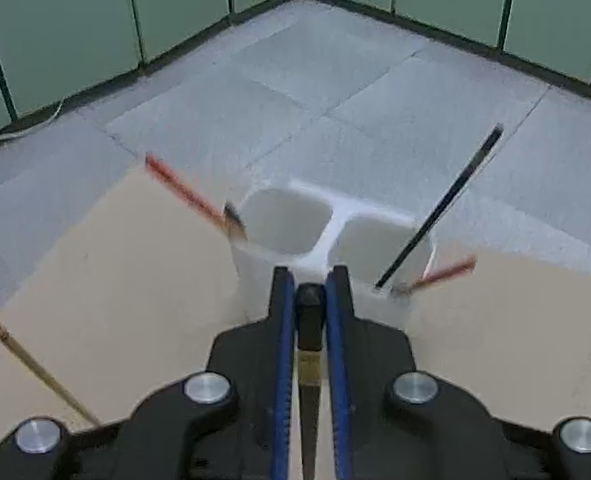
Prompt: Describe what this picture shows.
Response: A dark gripper with blue-edged fingers holds a thin dark stick in front of a white two-part container with red and black sticks in it, while another stick lies off to the left.

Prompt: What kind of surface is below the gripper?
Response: It is a plain beige surface, like a tabletop, with a grey tiled floor beyond it.

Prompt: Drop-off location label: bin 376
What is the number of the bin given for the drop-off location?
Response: Bin 376

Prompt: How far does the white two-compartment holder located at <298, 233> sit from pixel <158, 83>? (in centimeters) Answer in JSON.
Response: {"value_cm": 148}

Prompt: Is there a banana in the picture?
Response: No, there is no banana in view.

